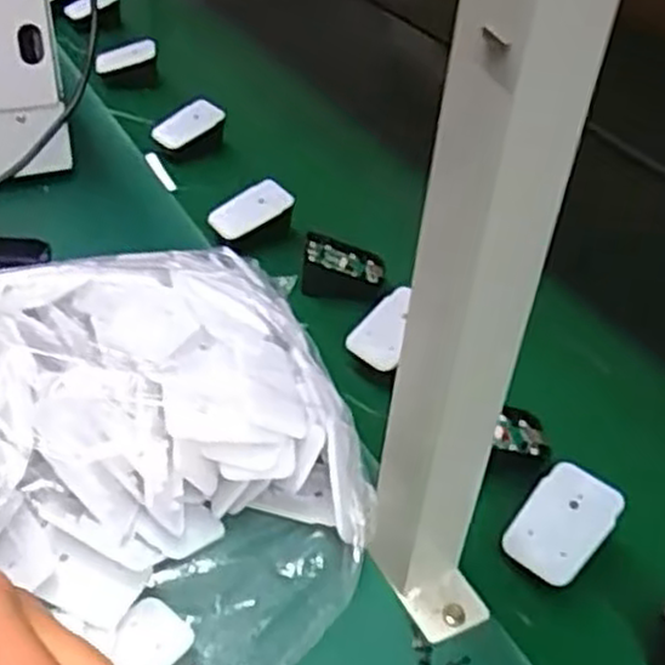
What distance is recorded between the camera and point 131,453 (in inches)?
18.51

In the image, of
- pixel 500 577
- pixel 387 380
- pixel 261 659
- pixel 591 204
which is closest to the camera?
pixel 261 659

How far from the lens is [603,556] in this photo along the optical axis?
0.481 meters

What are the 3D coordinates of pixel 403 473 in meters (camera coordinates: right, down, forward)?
(0.041, 0.082, 0.489)

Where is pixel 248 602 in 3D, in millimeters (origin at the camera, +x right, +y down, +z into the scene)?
(-45, 144, 451)

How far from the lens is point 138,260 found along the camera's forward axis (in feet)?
1.886

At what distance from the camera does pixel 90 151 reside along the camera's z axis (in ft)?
2.669

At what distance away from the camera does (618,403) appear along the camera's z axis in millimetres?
592

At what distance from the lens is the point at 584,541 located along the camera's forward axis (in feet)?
1.558

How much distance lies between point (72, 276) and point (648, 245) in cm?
53.4

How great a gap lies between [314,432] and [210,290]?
0.121 metres

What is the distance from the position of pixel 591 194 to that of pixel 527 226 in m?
0.483

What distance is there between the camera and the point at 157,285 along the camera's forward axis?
54.6 centimetres

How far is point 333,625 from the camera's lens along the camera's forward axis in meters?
0.442

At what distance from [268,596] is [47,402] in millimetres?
160

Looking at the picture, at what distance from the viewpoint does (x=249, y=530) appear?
0.486 metres

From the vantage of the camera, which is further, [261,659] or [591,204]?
[591,204]

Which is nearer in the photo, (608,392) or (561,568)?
(561,568)

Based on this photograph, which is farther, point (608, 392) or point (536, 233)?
point (608, 392)

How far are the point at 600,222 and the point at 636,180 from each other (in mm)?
69

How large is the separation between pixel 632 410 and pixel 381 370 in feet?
0.575

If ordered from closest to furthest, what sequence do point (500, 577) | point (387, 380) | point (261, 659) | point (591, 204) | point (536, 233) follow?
1. point (536, 233)
2. point (261, 659)
3. point (500, 577)
4. point (387, 380)
5. point (591, 204)

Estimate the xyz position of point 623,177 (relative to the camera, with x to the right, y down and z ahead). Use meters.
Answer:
(0.291, -0.155, 0.845)
